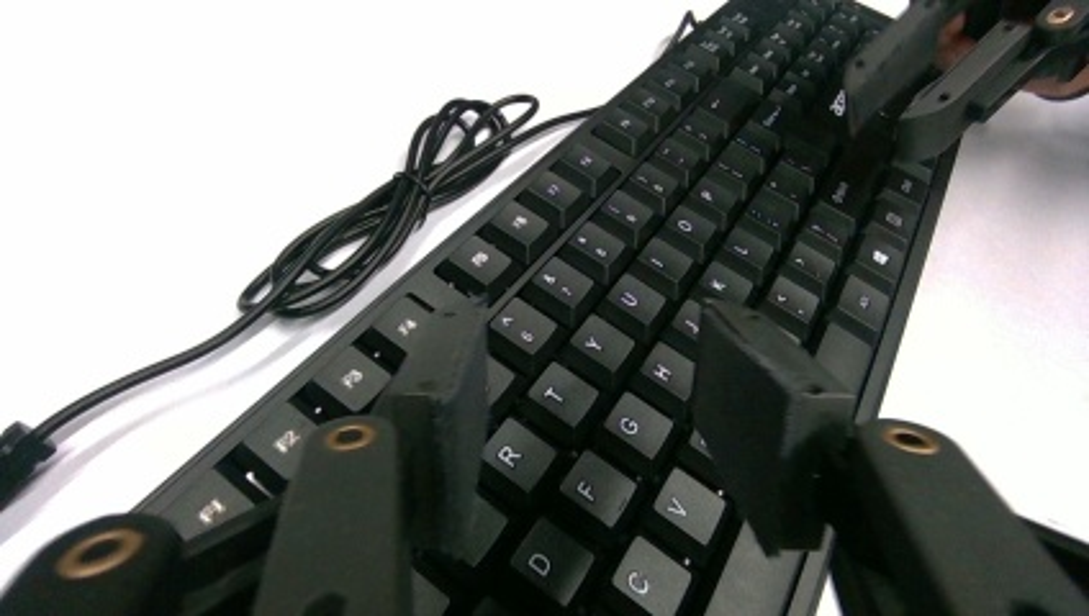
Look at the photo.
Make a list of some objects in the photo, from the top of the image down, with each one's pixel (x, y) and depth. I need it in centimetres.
- black coiled cable: [463, 142]; 20.8 cm
- black keyboard: [725, 170]; 19.9 cm

